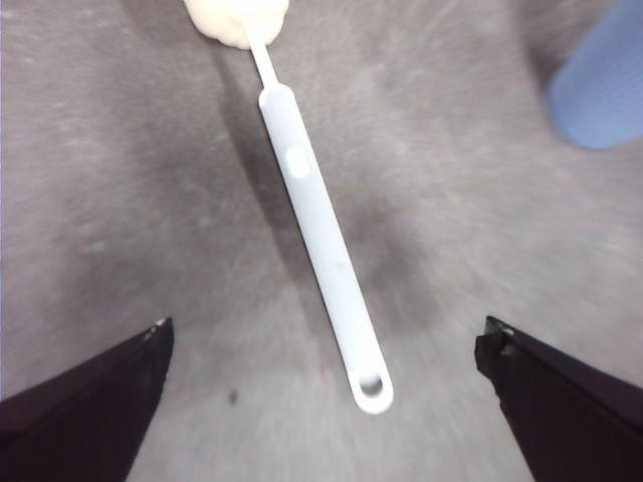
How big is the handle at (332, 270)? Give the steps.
Actual size ≈ 17.2 cm
Edge pixels: (270, 86), (380, 412)
Size in the image = √((380 − 270)² + (412 − 86)²) = 344 px
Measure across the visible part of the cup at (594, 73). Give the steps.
Actual size ≈ 7.0 cm
Edge pixels: (594, 24), (594, 148)
Size in the image = 148 − 24 = 124 px
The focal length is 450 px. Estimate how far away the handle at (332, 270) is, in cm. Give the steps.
Depth = focal length × actual size / size in the image = 450 × 17.2 / 344 = 22.5 cm
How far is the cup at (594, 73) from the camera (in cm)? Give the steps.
Depth = focal length × actual size / size in the image = 450 × 7.0 / 124 = 25.4 cm
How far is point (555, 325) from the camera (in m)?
0.246
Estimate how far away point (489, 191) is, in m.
0.262
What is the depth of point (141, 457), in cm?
19.9
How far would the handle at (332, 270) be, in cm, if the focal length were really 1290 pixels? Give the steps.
Depth = focal length × actual size / size in the image = 1290 × 17.2 / 344 = 64.5 cm
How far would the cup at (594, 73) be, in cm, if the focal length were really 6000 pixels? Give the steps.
Depth = focal length × actual size / size in the image = 6000 × 7.0 / 124 = 338.7 cm
